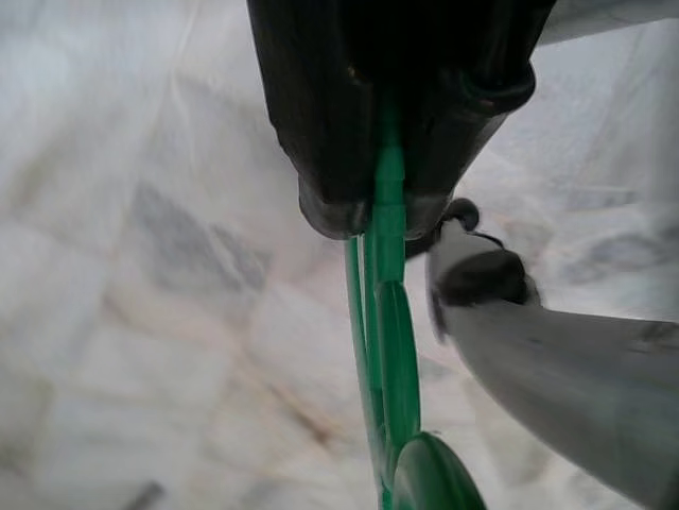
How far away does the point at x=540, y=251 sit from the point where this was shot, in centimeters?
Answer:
80.6 centimeters
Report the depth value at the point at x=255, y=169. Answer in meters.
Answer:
0.682 meters
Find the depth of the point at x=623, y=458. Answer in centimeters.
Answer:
17.2 centimeters
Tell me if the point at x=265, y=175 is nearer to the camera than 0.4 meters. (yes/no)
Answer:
no
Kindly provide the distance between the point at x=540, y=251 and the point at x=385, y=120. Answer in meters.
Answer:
0.831 meters
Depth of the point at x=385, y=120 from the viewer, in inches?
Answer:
2.5 inches
